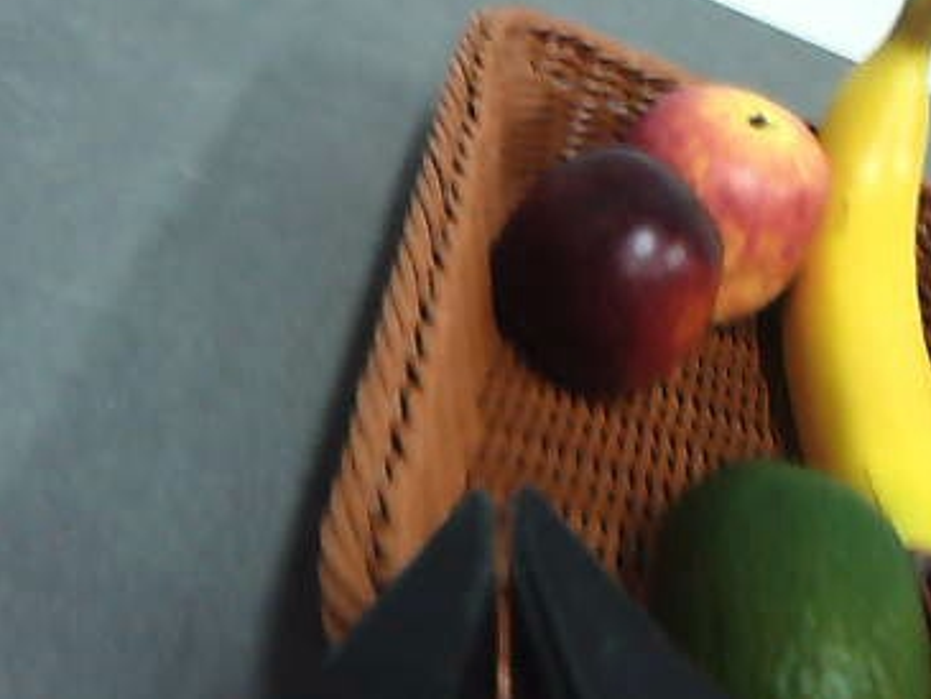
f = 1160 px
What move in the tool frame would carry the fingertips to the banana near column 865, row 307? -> right 10.8cm, down 6.9cm and forward 21.7cm
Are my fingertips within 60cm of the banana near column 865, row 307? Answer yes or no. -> yes
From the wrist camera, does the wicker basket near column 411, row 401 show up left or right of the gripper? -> left
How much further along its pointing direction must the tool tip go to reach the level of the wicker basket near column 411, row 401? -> 9.0cm
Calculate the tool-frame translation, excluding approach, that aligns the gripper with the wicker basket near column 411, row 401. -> left 1.8cm and down 3.3cm
